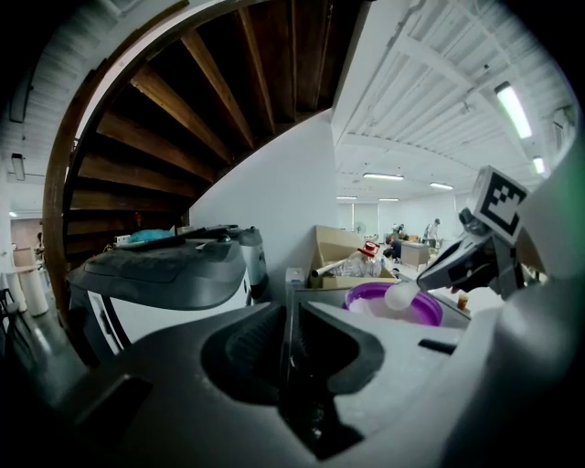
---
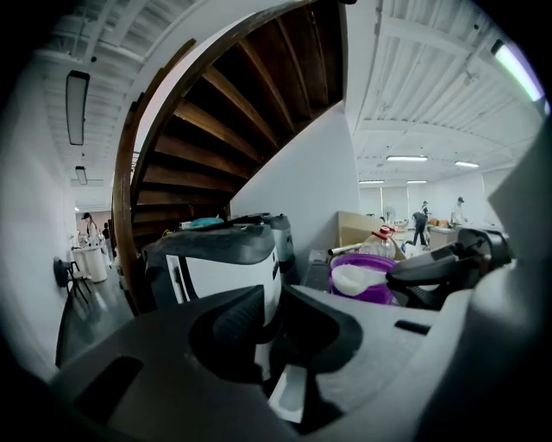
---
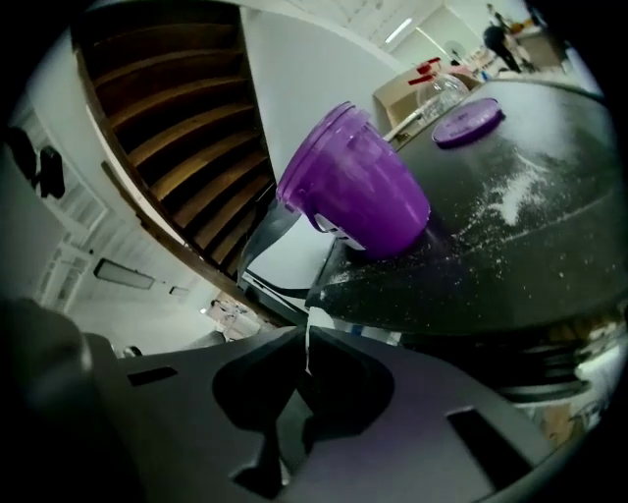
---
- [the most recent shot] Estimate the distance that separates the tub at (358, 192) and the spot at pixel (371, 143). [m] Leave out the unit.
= 0.05
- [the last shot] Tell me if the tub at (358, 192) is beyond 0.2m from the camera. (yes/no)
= no
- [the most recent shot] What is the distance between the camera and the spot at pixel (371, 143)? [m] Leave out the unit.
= 0.11
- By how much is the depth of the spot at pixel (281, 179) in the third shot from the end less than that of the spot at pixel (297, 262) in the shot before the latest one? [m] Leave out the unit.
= 0.24
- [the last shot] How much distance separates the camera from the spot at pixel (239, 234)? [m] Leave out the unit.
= 1.52
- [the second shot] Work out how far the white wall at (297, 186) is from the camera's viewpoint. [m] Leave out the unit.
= 1.52
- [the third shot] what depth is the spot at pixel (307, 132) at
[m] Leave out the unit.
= 1.15
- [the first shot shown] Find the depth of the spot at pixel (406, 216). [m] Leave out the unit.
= 4.85
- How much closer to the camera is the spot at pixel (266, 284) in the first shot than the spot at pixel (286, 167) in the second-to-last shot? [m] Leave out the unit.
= 0.37
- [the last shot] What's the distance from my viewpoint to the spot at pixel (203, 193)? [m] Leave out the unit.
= 1.01
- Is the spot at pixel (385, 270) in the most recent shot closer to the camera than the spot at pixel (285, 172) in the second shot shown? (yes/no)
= yes
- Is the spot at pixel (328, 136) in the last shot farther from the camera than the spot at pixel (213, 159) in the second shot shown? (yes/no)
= no
